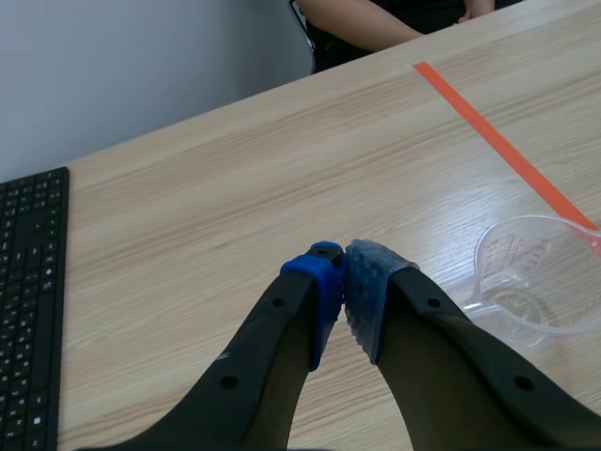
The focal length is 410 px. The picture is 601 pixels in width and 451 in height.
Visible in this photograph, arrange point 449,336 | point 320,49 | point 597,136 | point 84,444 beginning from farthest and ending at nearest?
1. point 320,49
2. point 597,136
3. point 84,444
4. point 449,336

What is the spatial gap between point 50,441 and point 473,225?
1.433ft

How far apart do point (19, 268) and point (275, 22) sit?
81.5cm

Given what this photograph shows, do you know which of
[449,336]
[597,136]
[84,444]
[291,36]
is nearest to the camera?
[449,336]

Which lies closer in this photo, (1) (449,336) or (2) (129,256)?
(1) (449,336)

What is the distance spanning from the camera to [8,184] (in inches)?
22.54

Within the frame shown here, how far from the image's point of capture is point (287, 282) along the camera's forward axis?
8.1 cm

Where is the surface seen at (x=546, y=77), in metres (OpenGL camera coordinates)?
(0.324, 0.195, -0.529)

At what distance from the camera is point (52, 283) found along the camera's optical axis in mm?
454

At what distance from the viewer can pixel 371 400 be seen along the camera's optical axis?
1.067ft

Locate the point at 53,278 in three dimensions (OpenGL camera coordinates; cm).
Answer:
(-27.7, -6.0, -45.9)

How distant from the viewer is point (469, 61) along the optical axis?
578 millimetres

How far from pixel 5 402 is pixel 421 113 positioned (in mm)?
548

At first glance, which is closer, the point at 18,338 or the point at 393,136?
the point at 18,338

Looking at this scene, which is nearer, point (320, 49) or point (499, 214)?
point (499, 214)

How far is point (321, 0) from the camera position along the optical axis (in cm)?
83.5

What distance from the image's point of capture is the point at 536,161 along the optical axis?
44.6 cm

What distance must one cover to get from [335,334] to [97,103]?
0.613 meters

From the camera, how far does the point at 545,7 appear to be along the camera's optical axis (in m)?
0.629

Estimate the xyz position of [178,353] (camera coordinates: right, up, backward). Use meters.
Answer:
(-0.115, -0.121, -0.384)

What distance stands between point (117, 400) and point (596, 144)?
56.1 cm

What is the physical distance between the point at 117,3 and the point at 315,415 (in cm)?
74.5

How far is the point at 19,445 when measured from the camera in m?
0.344
